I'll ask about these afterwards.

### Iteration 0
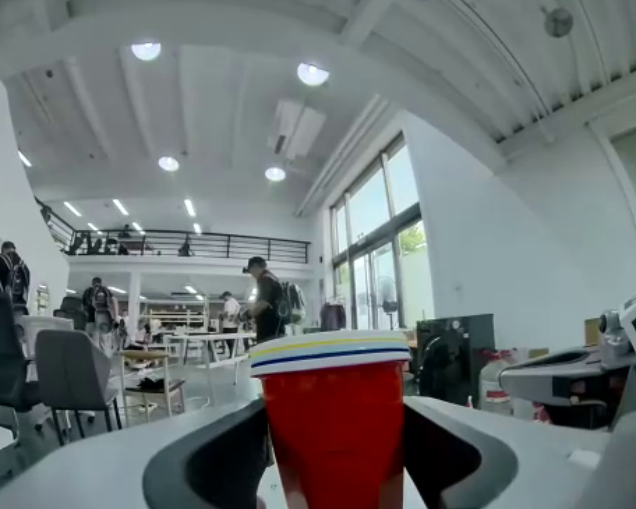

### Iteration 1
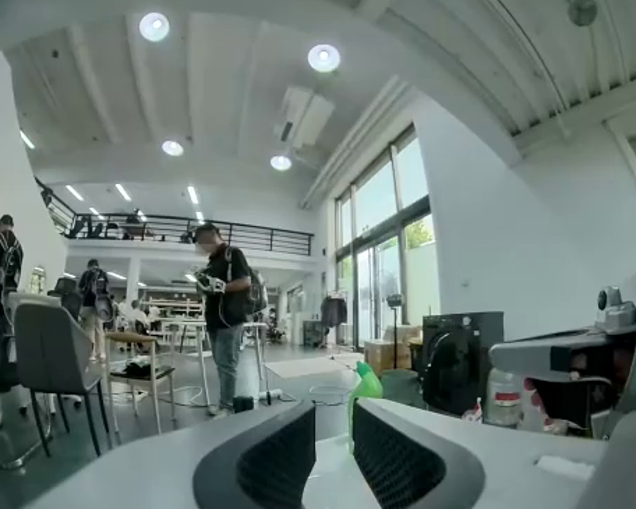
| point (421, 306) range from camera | 3.01 m |
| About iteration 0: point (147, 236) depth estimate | 5.64 m |
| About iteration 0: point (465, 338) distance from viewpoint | 1.34 m |
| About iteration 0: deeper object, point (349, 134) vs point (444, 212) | point (349, 134) |
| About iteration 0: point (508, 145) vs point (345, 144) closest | point (508, 145) |
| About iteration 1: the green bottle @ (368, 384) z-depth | 0.39 m |
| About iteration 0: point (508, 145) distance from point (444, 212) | 1.10 m |
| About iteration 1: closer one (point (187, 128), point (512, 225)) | point (512, 225) |
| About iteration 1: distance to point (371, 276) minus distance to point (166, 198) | -1.49 m |
